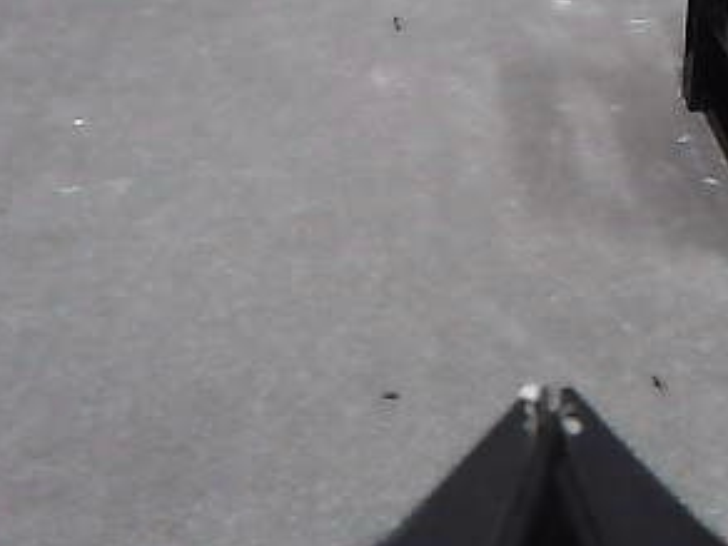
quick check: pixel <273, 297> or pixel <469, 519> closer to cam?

Of pixel <273, 297> and pixel <469, 519>, the lower depth value goes to pixel <469, 519>.

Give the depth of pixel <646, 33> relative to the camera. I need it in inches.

Looking through the camera, pixel <646, 33> is about 18.8 in away.

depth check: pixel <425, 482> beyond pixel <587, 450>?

yes

